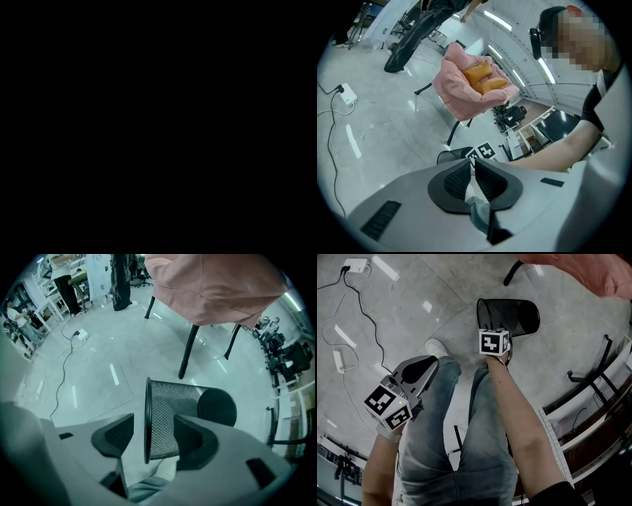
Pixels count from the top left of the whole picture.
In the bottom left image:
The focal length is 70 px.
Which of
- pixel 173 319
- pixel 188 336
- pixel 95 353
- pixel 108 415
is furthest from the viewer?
pixel 173 319

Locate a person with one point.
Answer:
(64, 279)

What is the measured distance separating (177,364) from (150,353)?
167 millimetres

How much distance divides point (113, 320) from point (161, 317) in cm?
47.2

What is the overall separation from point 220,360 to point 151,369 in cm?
54.1

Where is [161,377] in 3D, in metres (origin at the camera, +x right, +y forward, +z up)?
(0.044, 0.374, 0.015)

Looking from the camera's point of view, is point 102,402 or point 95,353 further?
point 95,353

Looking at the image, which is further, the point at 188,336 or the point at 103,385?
the point at 188,336

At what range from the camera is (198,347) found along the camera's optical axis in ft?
1.524

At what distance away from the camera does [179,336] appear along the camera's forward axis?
1.609 feet

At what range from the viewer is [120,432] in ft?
0.206

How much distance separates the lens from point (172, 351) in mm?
435

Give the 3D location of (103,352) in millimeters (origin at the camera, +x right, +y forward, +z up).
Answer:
(-329, 423, 186)

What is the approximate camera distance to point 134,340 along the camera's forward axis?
459mm

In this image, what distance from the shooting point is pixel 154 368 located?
1.283ft

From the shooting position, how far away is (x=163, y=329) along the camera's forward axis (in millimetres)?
509

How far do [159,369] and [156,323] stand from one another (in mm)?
448

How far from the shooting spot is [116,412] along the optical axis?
0.308 m
